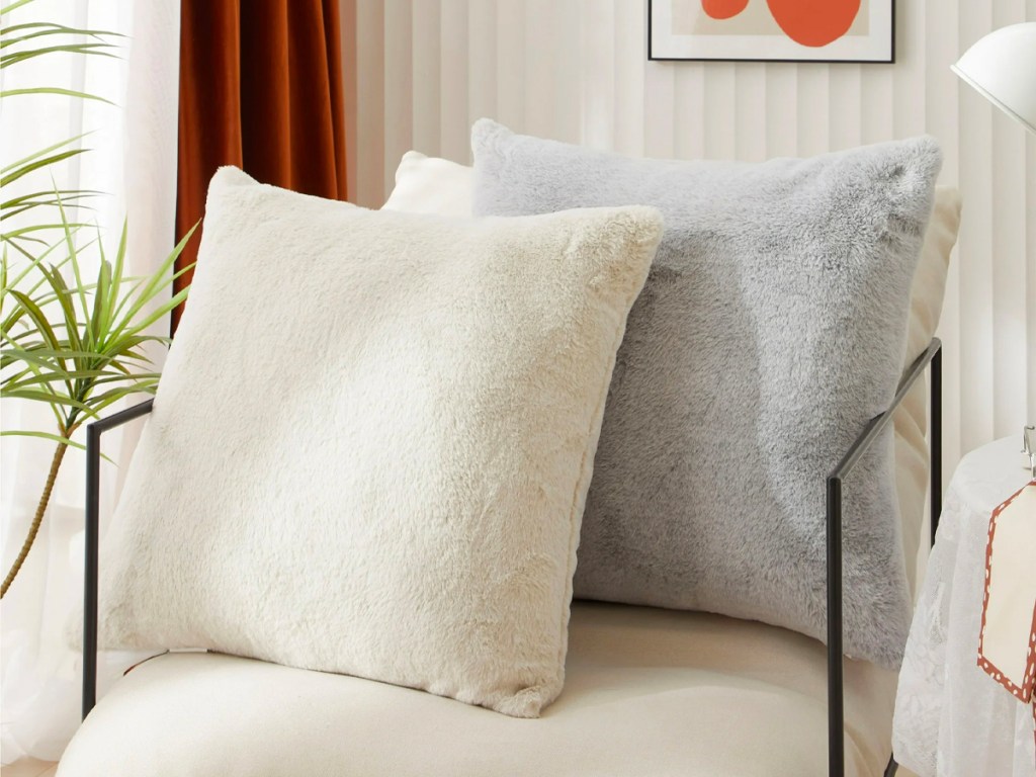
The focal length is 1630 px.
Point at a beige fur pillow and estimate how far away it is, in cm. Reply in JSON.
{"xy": [378, 441], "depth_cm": 142.8}
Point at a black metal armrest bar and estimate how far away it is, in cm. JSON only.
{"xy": [92, 545], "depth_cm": 154.2}
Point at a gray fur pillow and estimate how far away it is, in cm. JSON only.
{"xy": [746, 376], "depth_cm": 154.8}
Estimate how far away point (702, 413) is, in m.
1.56
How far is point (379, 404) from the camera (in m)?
1.45
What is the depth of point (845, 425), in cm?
151.9
